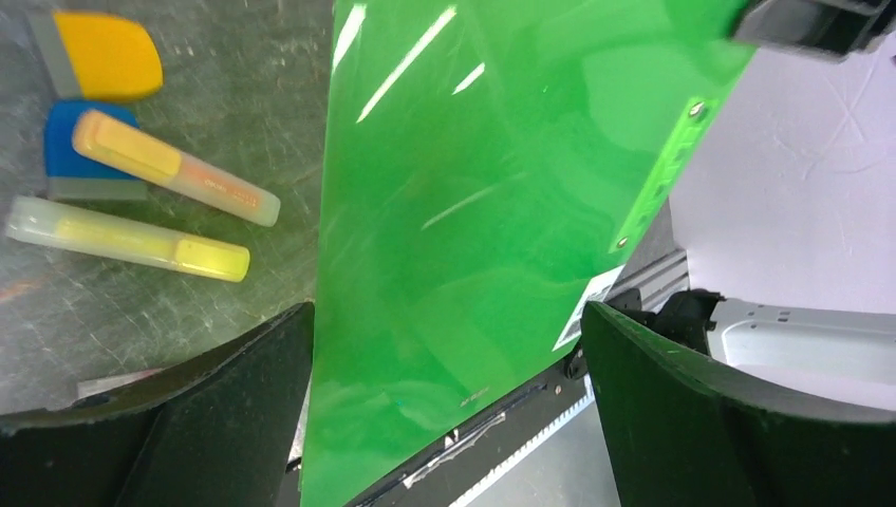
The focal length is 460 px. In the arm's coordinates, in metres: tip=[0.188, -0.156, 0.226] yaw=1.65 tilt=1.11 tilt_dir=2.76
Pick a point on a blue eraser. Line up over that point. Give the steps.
Blue eraser: pixel (85, 179)
Going straight down, the gripper lands at: (240, 296)
Offset right in the image ≈ -0.087 m
Offset up in the image ≈ 0.065 m
Image right, in the arm's axes = (cos(yaw), sin(yaw)) = (cos(1.65), sin(1.65)) = (-0.079, 0.997)
Image up, in the arm's axes = (-sin(yaw), cos(yaw)) = (-0.997, -0.079)
Move = offset right × image right + offset up × image up = -0.087 × (-0.079, 0.997) + 0.065 × (-0.997, -0.079) = (-0.058, -0.092) m
New position = tip + move = (0.188, -0.156) + (-0.058, -0.092) = (0.130, -0.248) m
Length of the move = √((-0.058)² + (-0.092)²) = 0.109 m
Lined up before moving (within 0.02 m)? 0.109 ≥ 0.02, so no
